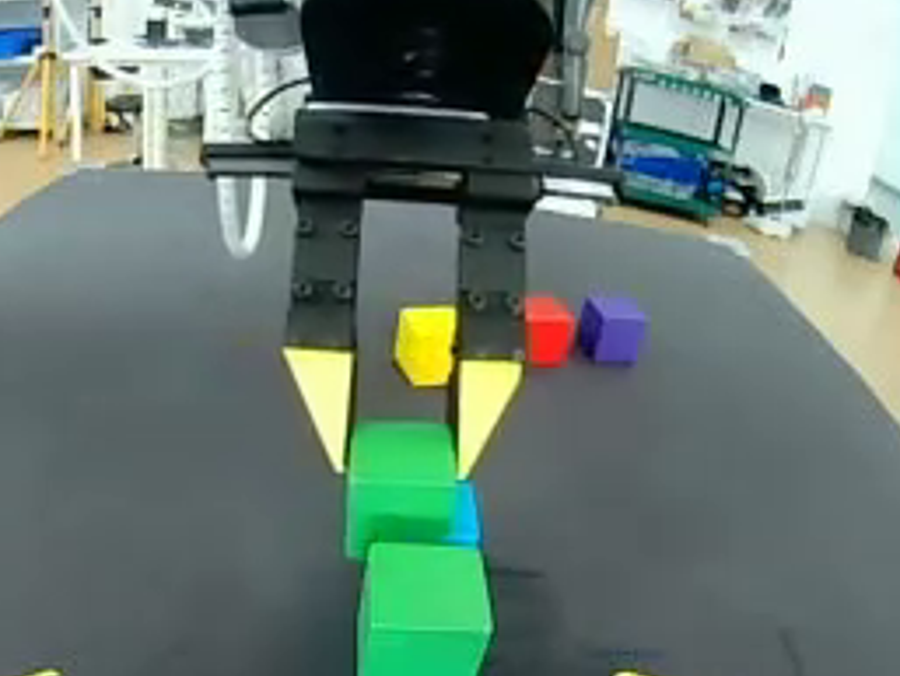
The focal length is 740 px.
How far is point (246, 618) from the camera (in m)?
0.240
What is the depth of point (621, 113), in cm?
375.8
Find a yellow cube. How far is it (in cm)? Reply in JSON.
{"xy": [425, 327], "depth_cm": 37.6}
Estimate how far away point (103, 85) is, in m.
3.584
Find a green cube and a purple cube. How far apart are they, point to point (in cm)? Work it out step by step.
Green cube: at (425, 607), depth ≈ 17.3 cm
Purple cube: at (611, 327), depth ≈ 41.3 cm
Gap in the image plane ≈ 16.3 cm
Depth gap = 41.3 − 17.3 = 24.0 cm
Distance = √(gap in the image plane² + depth gap²) = √(16.3² + 24.0²) = 29.0 cm
